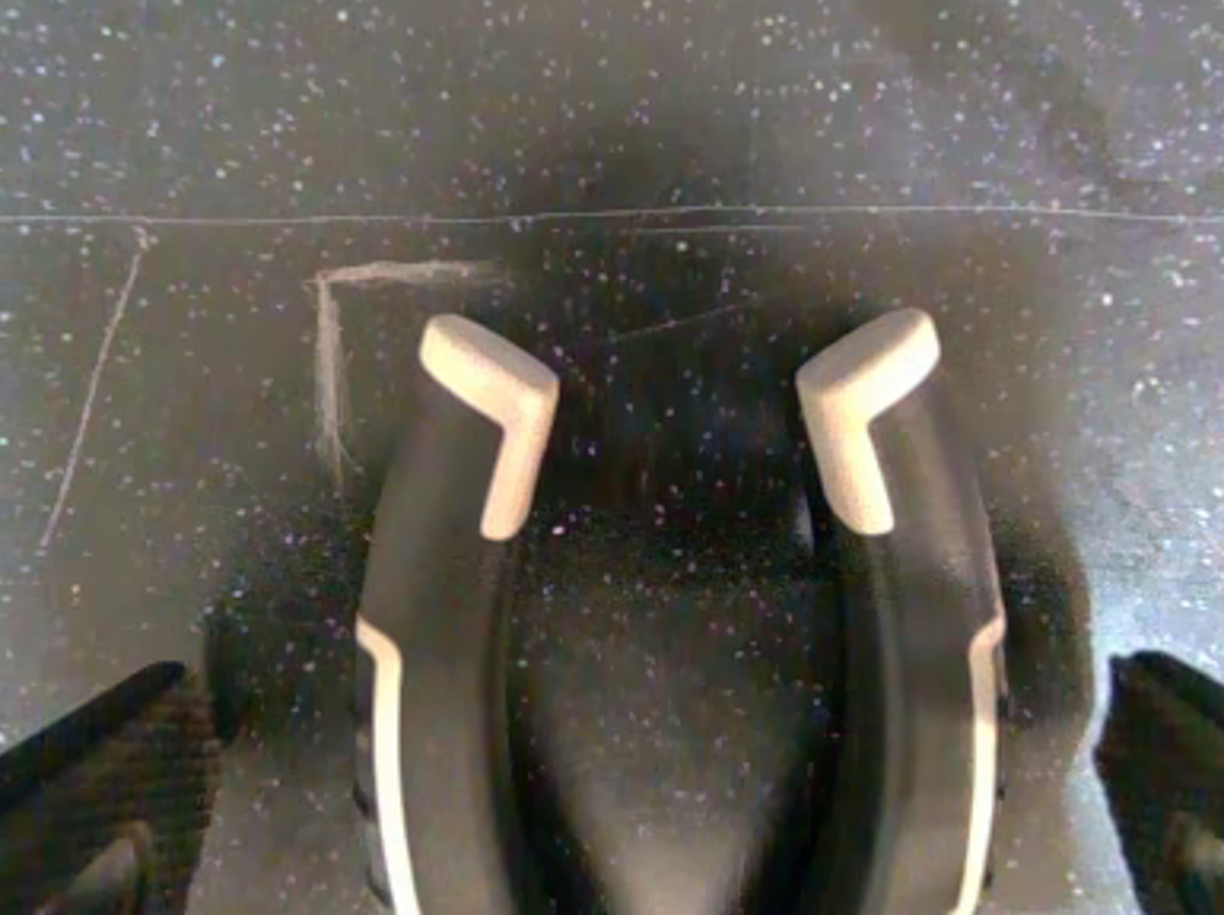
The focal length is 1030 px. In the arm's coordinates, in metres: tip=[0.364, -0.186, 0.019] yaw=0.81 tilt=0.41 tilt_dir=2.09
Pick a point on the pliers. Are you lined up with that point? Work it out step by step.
Pliers: pixel (898, 853)
Where the gripper would land: (633, 703)
Offset right in the picture ≈ 0.022 m
Offset up in the picture ≈ -0.007 m
Picture right, in the arm's axes = (cos(yaw), sin(yaw)) = (cos(0.81), sin(0.81)) = (0.689, 0.724)
Picture up, in the arm's axes = (-sin(yaw), cos(yaw)) = (-0.724, 0.689)
Move = offset right · picture right + offset up · picture up = 0.022 · (0.689, 0.724) + (-0.007) · (-0.724, 0.689) = (0.020, 0.011) m
Goal = tip + move = (0.364, -0.186) + (0.020, 0.011) = (0.384, -0.175) m
Distance to move = √(0.020² + 0.011²) = 0.023 m
Lined up (within 0.02 m)? 0.023 ≥ 0.02, so no
